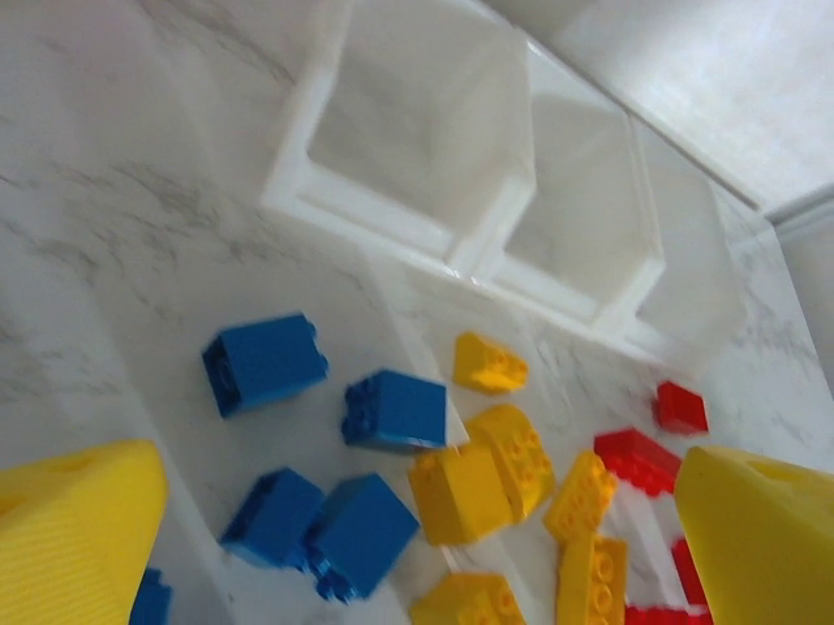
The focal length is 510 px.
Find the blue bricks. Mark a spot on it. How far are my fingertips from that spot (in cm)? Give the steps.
Where the fingertips would meet: pixel (420, 469), depth ≈ 9.5 cm
Blue bricks: pixel (266, 362), depth ≈ 20.8 cm
Forward = object depth - fingertip depth = 20.8 - 9.5 = 11.3 cm
Right of the fingertips ≈ -6.2 cm
Down from the fingertips ≈ -0.8 cm
Straight-line distance = √(forward² + right² + down²) = √(11.3² + (-6.2)² + (-0.8)²) = 12.9 cm
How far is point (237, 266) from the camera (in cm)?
25.1
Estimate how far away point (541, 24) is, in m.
0.537
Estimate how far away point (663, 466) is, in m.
0.337
